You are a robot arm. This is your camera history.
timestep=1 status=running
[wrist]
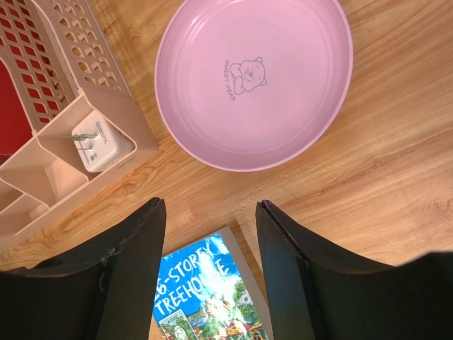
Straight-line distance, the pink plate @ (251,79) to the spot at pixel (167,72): 9.2 cm.
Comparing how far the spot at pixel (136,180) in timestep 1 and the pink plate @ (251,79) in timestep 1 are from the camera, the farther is the spot at pixel (136,180) in timestep 1.
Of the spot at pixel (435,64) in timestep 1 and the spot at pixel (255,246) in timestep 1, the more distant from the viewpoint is the spot at pixel (255,246) in timestep 1.
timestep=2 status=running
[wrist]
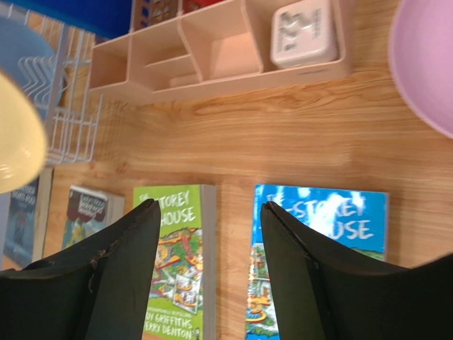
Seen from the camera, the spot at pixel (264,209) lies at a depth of 13.7 cm.
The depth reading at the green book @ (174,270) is 38.5 cm.
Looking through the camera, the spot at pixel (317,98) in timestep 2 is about 33.3 cm away.
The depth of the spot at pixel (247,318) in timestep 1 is 30.2 cm.
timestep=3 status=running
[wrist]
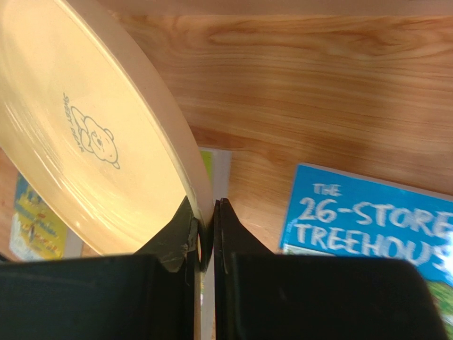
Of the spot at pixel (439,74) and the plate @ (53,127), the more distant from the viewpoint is the spot at pixel (439,74).
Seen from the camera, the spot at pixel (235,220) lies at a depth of 11.2 cm.
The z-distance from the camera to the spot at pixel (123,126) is 14.0 cm.
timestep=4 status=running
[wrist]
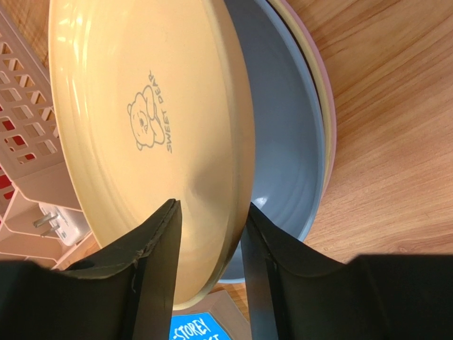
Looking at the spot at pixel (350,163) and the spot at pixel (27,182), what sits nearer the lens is the spot at pixel (350,163).
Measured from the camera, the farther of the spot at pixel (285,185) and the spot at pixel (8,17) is the spot at pixel (8,17).
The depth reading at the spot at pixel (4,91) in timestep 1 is 34.0 cm.
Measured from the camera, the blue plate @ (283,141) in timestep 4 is 17.1 cm away.
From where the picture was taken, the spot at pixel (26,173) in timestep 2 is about 33.2 cm away.
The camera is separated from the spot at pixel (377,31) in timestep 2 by 30.7 cm.
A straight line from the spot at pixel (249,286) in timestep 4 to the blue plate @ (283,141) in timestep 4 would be 8.7 cm long.
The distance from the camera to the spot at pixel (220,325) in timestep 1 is 31.6 cm.
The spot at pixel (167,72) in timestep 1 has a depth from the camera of 32.4 cm.
